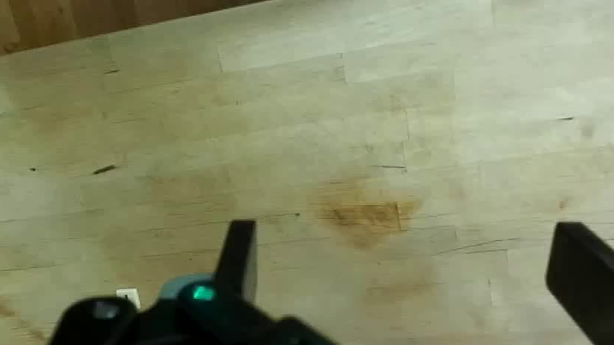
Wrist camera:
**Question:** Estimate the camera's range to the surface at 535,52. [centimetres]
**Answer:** 36.8 centimetres

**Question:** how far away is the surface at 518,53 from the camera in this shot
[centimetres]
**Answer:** 37.1 centimetres

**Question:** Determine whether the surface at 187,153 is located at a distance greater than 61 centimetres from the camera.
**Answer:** nope

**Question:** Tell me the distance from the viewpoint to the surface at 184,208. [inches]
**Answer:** 17.6 inches

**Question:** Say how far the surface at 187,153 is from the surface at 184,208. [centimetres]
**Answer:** 4.8 centimetres

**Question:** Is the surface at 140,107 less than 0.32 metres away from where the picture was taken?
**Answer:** nope

